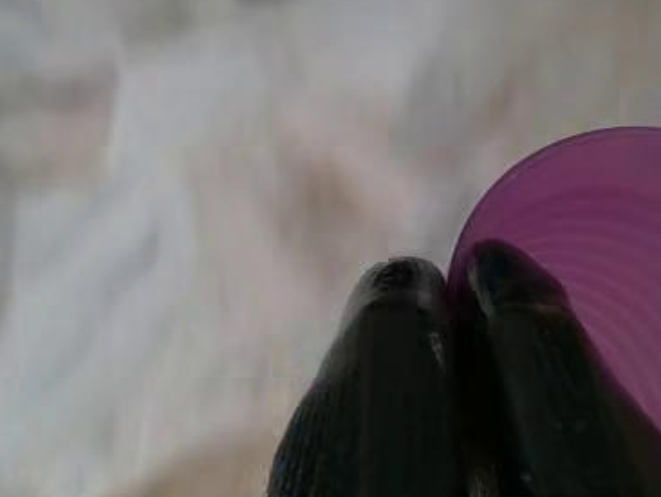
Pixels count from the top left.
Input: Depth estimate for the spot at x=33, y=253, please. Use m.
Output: It's roughly 1.016 meters from the lens.
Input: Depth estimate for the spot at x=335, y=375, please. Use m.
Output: It's roughly 0.069 meters from the lens.
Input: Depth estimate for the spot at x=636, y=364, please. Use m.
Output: It's roughly 0.131 meters from the lens.
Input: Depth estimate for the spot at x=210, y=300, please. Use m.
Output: It's roughly 0.918 meters from the lens.
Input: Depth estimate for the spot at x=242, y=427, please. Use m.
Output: It's roughly 0.838 meters from the lens.
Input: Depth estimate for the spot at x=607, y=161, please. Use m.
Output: It's roughly 0.119 meters from the lens.
